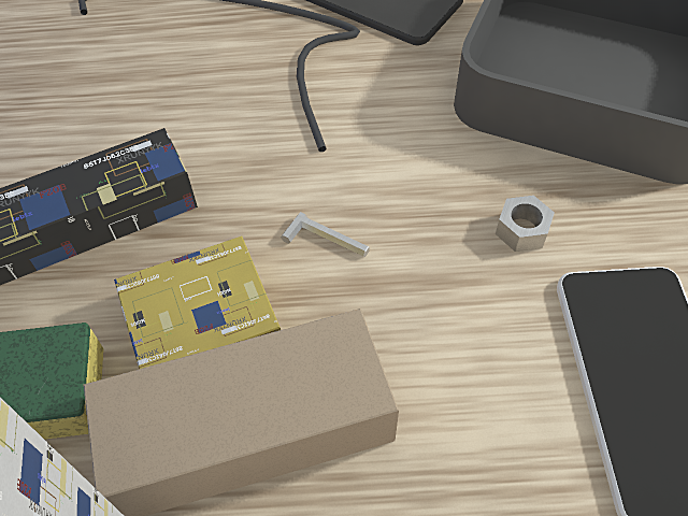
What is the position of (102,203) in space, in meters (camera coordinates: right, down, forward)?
(-0.156, -0.035, 0.462)

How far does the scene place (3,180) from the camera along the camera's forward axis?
1.724 feet

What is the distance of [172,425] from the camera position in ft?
1.21

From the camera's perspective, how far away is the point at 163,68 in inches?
23.20

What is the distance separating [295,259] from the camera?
0.48 meters

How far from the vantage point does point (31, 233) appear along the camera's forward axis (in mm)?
452

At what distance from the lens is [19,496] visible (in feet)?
0.70

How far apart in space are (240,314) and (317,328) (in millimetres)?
56

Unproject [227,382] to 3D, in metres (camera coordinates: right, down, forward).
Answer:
(-0.062, 0.066, 0.383)

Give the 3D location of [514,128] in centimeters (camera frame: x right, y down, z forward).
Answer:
(12.3, -9.4, 52.8)

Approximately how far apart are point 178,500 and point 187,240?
0.588 ft

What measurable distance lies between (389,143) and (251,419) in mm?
251

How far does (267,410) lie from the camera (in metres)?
0.37

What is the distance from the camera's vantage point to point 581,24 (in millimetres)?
604

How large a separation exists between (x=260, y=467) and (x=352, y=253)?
16.2cm

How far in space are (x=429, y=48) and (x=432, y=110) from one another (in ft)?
0.23

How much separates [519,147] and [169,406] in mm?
314

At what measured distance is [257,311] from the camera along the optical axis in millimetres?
430
